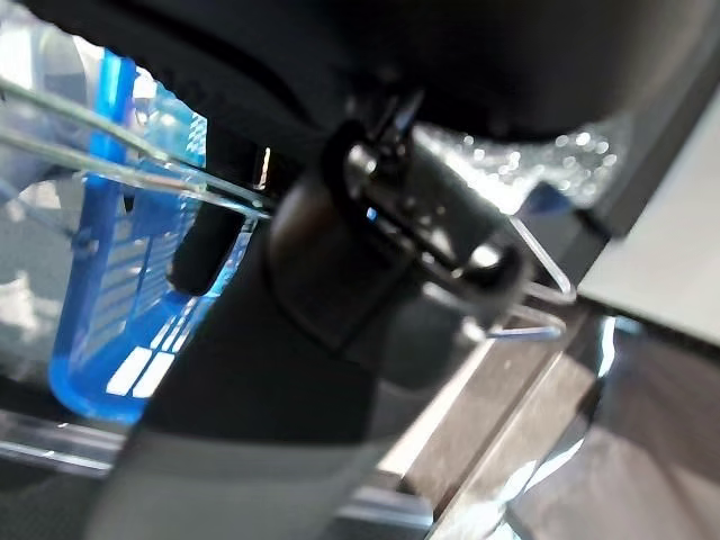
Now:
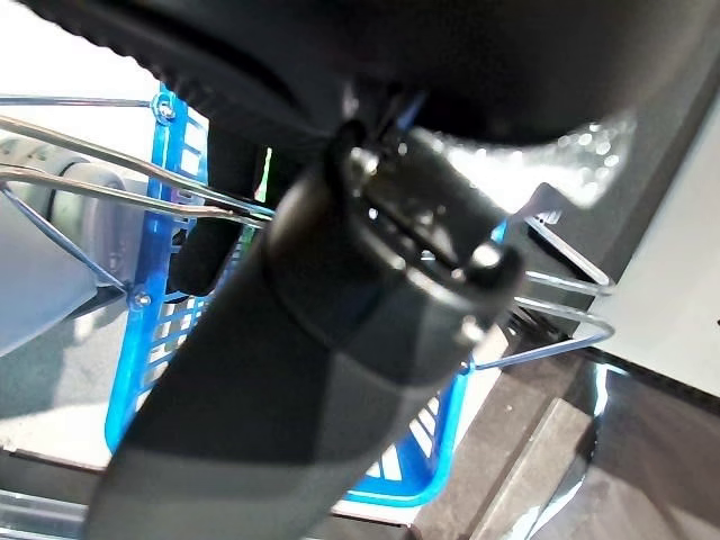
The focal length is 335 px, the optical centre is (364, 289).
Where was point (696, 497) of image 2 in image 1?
[704, 459]
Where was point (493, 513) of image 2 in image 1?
[484, 465]
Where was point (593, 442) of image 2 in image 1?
[596, 401]
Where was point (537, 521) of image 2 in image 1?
[533, 476]
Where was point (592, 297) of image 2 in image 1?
[602, 244]
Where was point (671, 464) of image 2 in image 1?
[679, 424]
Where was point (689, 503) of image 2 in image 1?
[695, 465]
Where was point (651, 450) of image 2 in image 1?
[659, 410]
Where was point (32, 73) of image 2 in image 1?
out of view
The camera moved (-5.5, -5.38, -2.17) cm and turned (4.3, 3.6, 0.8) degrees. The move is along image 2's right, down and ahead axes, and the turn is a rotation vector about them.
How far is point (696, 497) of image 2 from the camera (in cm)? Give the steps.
In image 1: (704, 459)
Lens distortion: too large to triangulate
Estimated depth ≈ 58.6 cm
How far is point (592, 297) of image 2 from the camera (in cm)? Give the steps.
In image 1: (602, 244)
Lens distortion: small
With the camera's turn undone = (602, 244) rotated by (-4.3, -3.6, -0.8) degrees = (570, 268)
Parallax in y = 268 - 297 = -29 px
Pixels from centre = 268 - 289 = -21 px
Depth = (focal length · move down - pixels from centre · move ahead) / parallax = (335 · (-5.38) - (-21) · (-2.17)) / (-29) = (-1802.3 - 45.57) / (-29) = -1847.87 / (-29) = 63.7 cm
